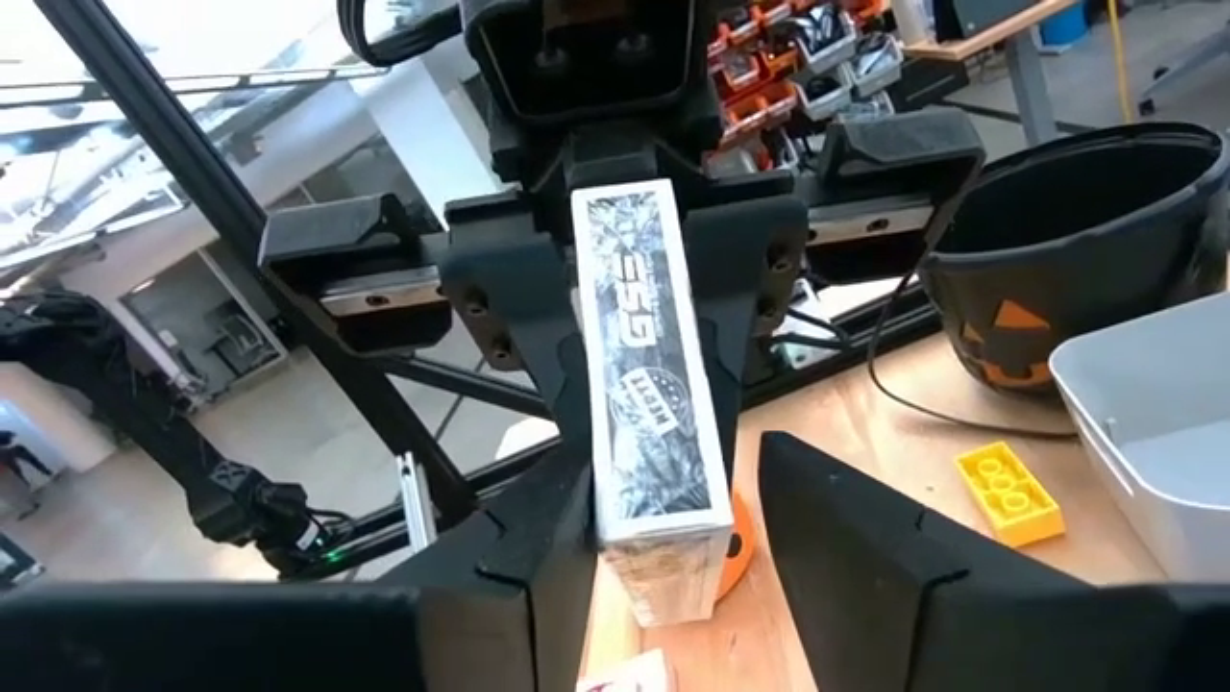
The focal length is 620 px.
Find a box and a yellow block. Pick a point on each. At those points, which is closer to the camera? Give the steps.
Box: at (664, 518), depth ~ 8.9 cm
Yellow block: at (1019, 506), depth ~ 35.3 cm
Compare the depths: 8.9 < 35.3
Closer: box
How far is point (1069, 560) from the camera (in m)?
0.330
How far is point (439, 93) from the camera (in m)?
4.733
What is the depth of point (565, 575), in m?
0.073
